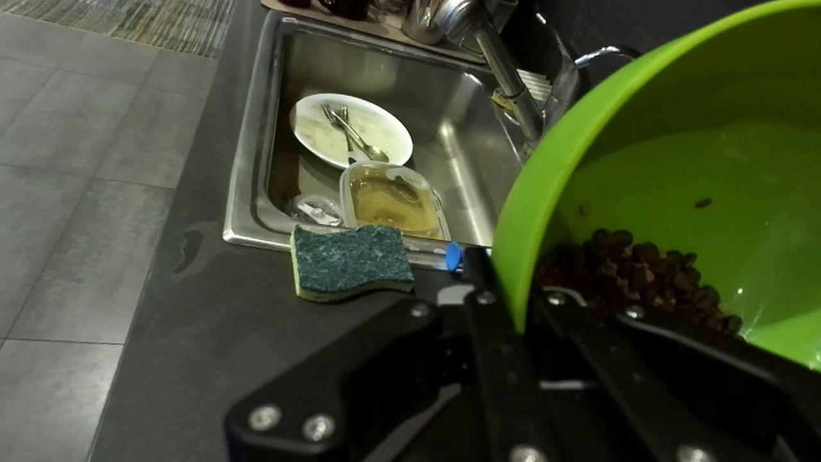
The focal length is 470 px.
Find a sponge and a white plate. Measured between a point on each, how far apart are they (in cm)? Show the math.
Sponge: pixel (349, 262), depth ≈ 43.0 cm
White plate: pixel (380, 129), depth ≈ 85.8 cm
Gap across the image ≈ 21.4 cm
Depth gap = 85.8 − 43.0 = 42.8 cm
Total distance = √(gap across the image² + depth gap²) = √(21.4² + 42.8²) = 47.9 cm
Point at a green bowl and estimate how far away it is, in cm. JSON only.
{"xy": [694, 130], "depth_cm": 20.7}
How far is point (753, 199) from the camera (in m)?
0.223
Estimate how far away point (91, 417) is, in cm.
104.2
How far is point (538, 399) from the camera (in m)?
0.082
